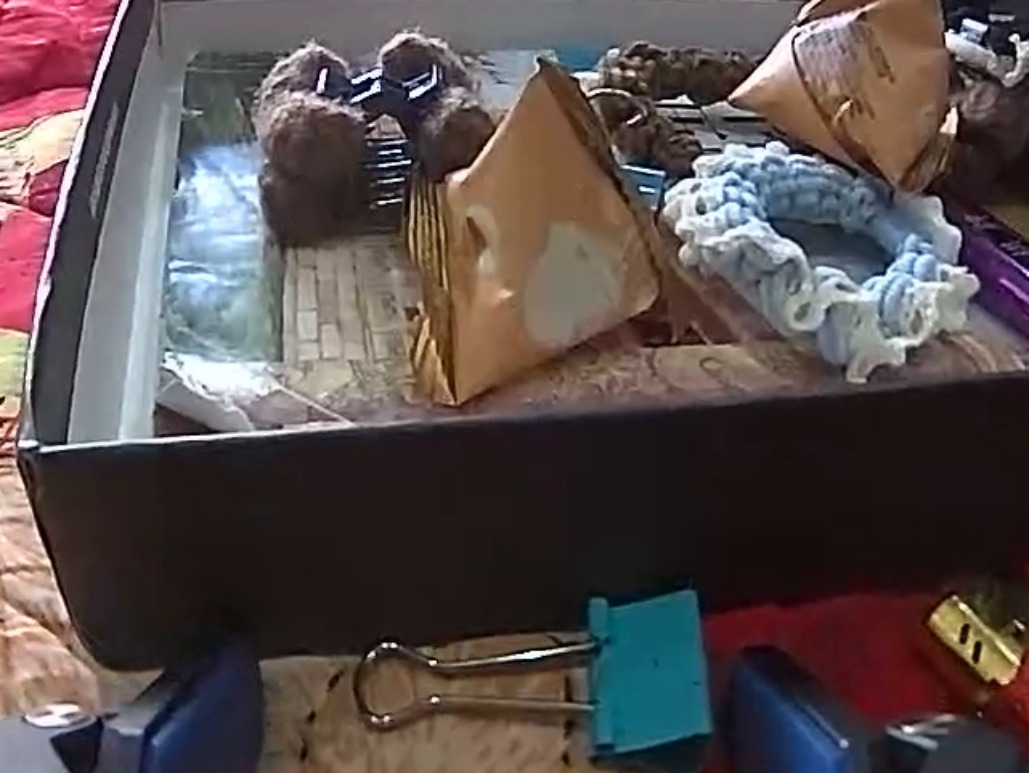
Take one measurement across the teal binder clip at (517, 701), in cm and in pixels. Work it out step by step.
Actual span ≈ 4.7 cm
Endpoints: (362, 719), (705, 680)
Span in the image = √((705 − 362)² + (719 − 680)²) = 345 px
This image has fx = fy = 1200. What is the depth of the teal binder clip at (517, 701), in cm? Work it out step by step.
Depth = focal length × actual span ÷ span in the image = 1200 × 4.7 ÷ 345 = 16.3 cm
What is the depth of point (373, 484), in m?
0.150
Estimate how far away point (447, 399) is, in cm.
20.7
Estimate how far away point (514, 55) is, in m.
0.338
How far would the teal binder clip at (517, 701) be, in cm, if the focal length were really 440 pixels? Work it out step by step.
Depth = focal length × actual span ÷ span in the image = 440 × 4.7 ÷ 345 = 6.0 cm
